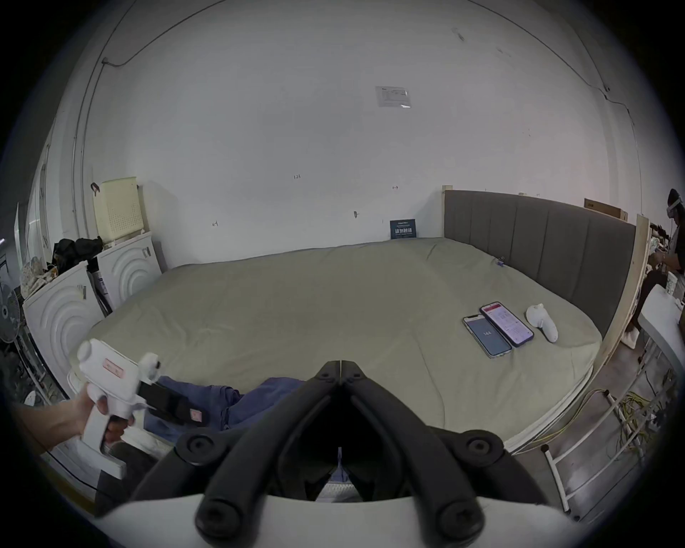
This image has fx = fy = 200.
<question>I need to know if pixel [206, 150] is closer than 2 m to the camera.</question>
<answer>yes</answer>
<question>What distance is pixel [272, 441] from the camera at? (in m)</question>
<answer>Measured from the camera, pixel [272, 441] is 0.045 m away.</answer>
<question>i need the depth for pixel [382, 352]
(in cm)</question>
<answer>Pixel [382, 352] is at a depth of 40.2 cm.</answer>
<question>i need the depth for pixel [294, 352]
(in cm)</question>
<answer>The distance from the camera to pixel [294, 352] is 42.2 cm.</answer>
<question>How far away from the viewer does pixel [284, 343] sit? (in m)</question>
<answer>Along the camera's viewing axis, pixel [284, 343] is 0.450 m out.</answer>
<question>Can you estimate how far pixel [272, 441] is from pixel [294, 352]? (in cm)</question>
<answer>Pixel [294, 352] and pixel [272, 441] sit about 40.5 cm from each other.</answer>
